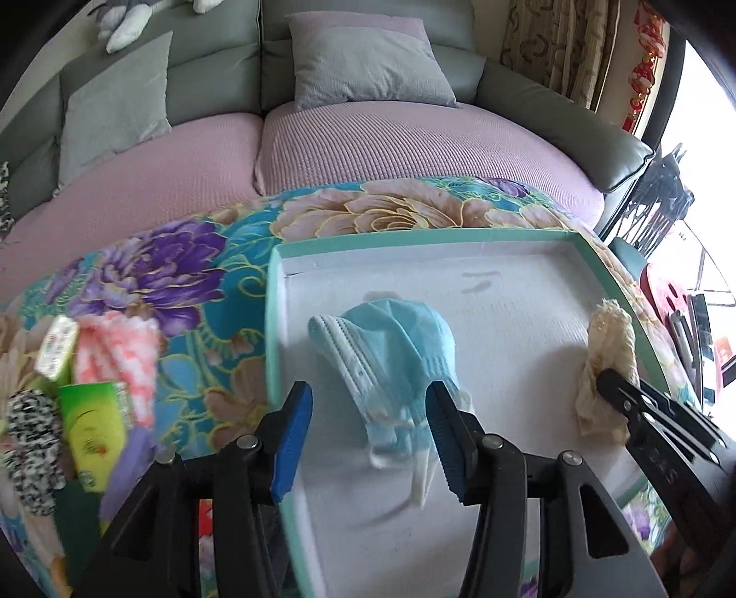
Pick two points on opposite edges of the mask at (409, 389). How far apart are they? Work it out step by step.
True size ≈ 4.9 cm
Opposite edges: (360, 414), (455, 368)
Apparent size = √((455 − 360)² + (414 − 368)²) = 106 px
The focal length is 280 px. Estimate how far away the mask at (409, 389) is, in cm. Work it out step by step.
Distance = focal length × true size / apparent size = 280 × 4.9 / 106 = 12.9 cm
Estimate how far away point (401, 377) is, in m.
0.129
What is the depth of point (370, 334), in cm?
13.8
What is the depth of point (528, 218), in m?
0.267
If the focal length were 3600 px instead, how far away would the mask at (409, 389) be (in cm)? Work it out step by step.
Distance = focal length × true size / apparent size = 3600 × 4.9 / 106 = 166.4 cm
